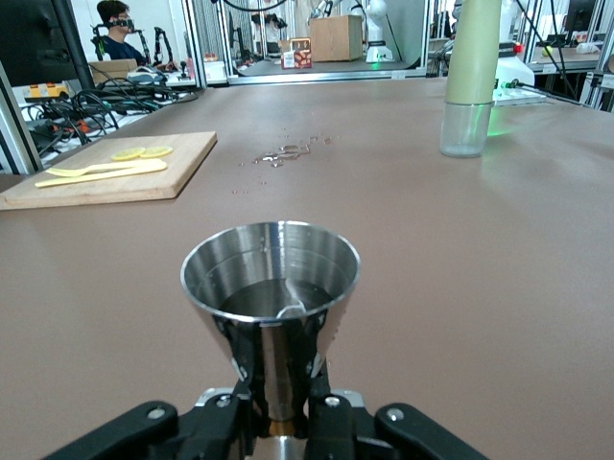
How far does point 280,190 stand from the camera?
0.51 m

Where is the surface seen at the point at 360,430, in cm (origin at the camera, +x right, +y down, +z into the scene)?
(1.5, 5.9, 11.0)

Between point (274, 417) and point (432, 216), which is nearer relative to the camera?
point (274, 417)

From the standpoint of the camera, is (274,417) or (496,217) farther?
(496,217)

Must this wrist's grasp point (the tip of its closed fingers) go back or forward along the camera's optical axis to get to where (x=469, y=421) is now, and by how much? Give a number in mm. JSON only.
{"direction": "forward", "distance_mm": 30}

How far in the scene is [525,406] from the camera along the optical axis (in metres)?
0.20

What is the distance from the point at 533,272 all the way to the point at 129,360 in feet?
1.05

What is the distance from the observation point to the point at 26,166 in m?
0.59

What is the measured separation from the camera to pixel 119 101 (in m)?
1.24

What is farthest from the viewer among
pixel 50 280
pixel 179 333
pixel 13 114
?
pixel 13 114

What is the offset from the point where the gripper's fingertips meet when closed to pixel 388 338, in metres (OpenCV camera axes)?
(0.063, 0.009, 0.087)

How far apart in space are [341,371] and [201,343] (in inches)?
3.86

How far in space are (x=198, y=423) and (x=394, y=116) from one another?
93.2 centimetres

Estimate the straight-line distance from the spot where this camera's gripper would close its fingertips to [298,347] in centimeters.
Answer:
7.8

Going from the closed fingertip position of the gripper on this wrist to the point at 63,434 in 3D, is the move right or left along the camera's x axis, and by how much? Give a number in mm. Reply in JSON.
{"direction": "left", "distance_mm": 123}

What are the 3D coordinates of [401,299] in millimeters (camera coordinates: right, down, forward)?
(71, 51, 288)

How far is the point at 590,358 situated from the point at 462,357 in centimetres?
7.7

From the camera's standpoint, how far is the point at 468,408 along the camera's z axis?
0.20 m

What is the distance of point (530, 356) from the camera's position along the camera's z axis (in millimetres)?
231

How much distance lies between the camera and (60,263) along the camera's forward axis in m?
0.36

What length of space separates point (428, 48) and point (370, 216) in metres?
2.23

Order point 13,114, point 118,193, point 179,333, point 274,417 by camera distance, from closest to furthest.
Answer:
point 274,417, point 179,333, point 118,193, point 13,114

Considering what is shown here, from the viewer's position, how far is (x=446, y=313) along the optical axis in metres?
0.27

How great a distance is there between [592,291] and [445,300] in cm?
11.5

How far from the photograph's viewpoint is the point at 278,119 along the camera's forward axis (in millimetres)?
963

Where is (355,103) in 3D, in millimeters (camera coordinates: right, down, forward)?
(137, -394, 1125)

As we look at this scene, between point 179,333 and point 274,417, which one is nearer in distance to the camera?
point 274,417
